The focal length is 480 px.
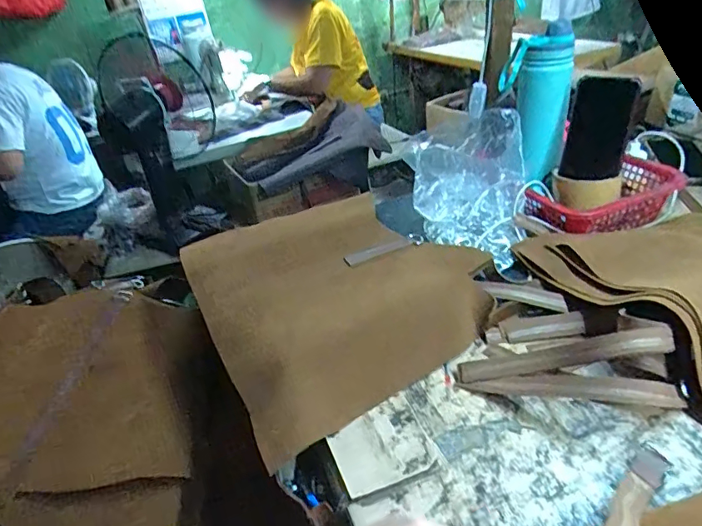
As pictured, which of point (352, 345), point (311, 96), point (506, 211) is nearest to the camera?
point (352, 345)

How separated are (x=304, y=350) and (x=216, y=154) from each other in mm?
1408

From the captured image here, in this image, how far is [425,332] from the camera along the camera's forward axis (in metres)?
0.52

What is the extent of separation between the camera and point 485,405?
18.45 inches

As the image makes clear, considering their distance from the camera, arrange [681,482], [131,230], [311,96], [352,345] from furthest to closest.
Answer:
[311,96]
[131,230]
[352,345]
[681,482]

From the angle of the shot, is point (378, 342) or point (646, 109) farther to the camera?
point (646, 109)

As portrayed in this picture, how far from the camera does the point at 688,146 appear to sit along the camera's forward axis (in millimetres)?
842

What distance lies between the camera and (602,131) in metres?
0.68

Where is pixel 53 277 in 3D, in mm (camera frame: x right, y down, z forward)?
(-793, 39, 1280)

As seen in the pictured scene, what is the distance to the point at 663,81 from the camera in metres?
2.31

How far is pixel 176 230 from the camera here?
61.12 inches

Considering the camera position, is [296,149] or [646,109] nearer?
[296,149]

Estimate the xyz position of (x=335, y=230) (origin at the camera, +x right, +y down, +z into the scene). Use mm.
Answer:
(-23, -48, 696)

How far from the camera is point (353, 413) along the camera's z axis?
46.6cm

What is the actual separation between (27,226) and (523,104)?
6.744ft

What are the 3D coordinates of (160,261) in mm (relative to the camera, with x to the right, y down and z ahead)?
(-614, -4, 1544)

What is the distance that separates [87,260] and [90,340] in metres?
0.75

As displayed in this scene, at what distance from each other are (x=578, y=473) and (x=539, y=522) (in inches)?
2.28

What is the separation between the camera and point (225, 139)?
174.6cm

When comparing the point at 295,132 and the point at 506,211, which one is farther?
the point at 295,132

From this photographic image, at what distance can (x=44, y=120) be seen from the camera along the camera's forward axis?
1830mm

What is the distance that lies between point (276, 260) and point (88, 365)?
30.8cm

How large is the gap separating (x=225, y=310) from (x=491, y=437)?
33.7 cm
